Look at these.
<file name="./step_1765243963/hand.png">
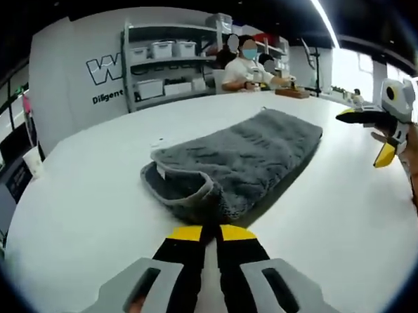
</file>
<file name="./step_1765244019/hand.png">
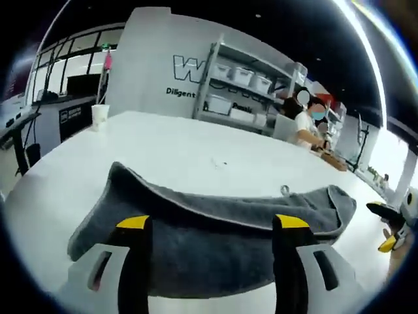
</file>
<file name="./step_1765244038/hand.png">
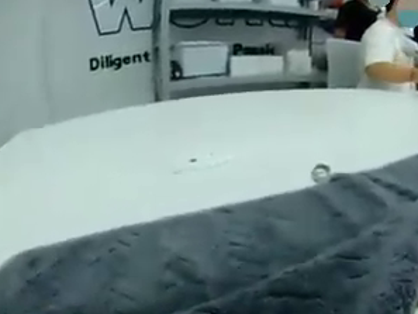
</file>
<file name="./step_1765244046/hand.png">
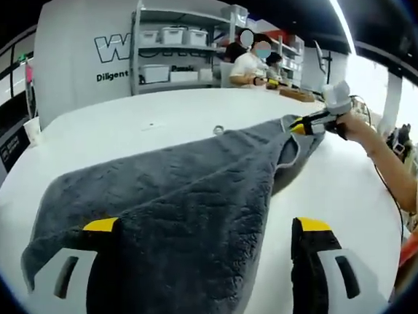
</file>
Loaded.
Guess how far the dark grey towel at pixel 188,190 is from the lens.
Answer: From where the picture was taken, the dark grey towel at pixel 188,190 is about 0.15 m away.
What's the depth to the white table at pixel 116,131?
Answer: From where the picture was taken, the white table at pixel 116,131 is about 0.34 m away.
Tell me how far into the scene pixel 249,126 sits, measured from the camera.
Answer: Pixel 249,126 appears at a camera distance of 0.40 m.
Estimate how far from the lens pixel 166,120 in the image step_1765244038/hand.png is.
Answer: The z-distance from the camera to pixel 166,120 in the image step_1765244038/hand.png is 0.68 m.
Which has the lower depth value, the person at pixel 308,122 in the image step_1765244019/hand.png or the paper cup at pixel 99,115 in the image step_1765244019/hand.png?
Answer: The person at pixel 308,122 in the image step_1765244019/hand.png and the paper cup at pixel 99,115 in the image step_1765244019/hand.png differ in depth, and the closer of them is the paper cup.
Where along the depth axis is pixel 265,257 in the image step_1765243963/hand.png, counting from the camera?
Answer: Seen from the camera, pixel 265,257 in the image step_1765243963/hand.png lies at a depth of 0.06 m.
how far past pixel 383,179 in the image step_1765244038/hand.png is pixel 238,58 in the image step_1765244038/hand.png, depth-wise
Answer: Subtracting the depth of pixel 383,179 in the image step_1765244038/hand.png from that of pixel 238,58 in the image step_1765244038/hand.png gives 2.04 m.
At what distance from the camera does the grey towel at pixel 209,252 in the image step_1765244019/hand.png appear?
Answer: Measured from the camera, the grey towel at pixel 209,252 in the image step_1765244019/hand.png is 0.12 m away.
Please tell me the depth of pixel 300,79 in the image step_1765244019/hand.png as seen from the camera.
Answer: The image puts pixel 300,79 in the image step_1765244019/hand.png at a depth of 2.07 m.
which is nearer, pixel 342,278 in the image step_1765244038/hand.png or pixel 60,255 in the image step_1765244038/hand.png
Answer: From the camera's viewpoint, the closer of pixel 342,278 in the image step_1765244038/hand.png and pixel 60,255 in the image step_1765244038/hand.png is pixel 342,278 in the image step_1765244038/hand.png.
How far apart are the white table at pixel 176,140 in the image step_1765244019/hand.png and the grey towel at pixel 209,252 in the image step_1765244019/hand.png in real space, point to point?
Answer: distance from the white table at pixel 176,140 in the image step_1765244019/hand.png to the grey towel at pixel 209,252 in the image step_1765244019/hand.png is roughly 0.37 m
